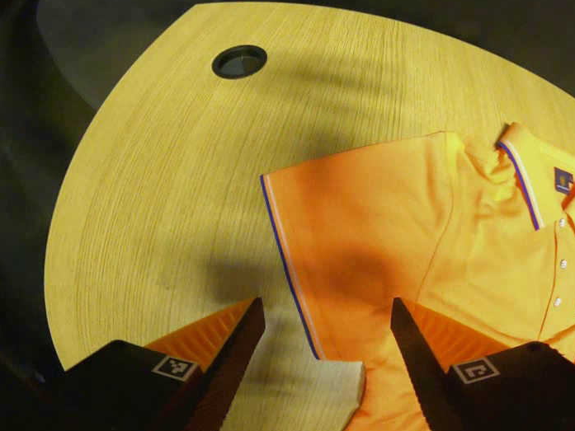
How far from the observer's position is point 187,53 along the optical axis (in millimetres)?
226

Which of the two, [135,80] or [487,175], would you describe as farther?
[135,80]

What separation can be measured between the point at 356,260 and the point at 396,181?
72 mm

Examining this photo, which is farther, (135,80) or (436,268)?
(135,80)

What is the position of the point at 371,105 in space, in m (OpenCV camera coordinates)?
(0.070, -0.106, 0.198)

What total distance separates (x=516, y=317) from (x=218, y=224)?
0.257 metres

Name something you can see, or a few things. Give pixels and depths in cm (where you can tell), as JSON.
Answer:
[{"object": "button placket", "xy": [564, 260]}, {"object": "orange polo shirt", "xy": [462, 243], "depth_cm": 16.2}, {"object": "wooden table", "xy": [155, 162], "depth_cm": 19.7}]

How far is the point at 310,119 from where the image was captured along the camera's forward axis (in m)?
0.198

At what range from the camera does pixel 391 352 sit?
15.4 centimetres

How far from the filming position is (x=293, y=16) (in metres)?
0.232

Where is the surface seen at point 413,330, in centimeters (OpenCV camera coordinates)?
(5.9, 6.7, 10.9)

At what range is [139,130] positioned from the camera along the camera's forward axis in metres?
0.205

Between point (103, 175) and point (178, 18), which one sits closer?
point (103, 175)

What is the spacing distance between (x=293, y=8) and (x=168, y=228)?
1.058 ft

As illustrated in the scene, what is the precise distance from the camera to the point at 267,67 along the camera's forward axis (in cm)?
21.3

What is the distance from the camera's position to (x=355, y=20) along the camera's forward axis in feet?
0.744

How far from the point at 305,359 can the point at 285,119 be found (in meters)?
0.206

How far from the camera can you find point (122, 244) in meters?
0.183
